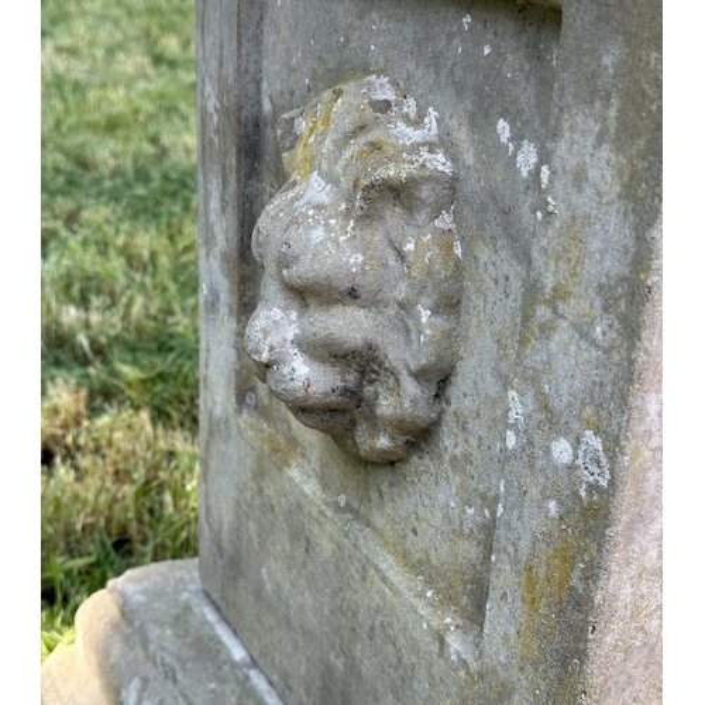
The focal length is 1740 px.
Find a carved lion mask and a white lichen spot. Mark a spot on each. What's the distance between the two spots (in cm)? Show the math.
Carved lion mask: pixel (358, 271), depth: about 81.9 cm
White lichen spot: pixel (592, 460), depth: about 71.4 cm
Difference in the image plane: about 12.6 cm
Depth difference = 81.9 - 71.4 = 10.5 cm
Distance = sqrt(difference in the image plane^2 + depth difference^2) = sqrt(12.6^2 + 10.5^2) = 16.4 cm
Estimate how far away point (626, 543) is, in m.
0.718
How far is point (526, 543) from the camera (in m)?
0.764
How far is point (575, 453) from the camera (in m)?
0.724
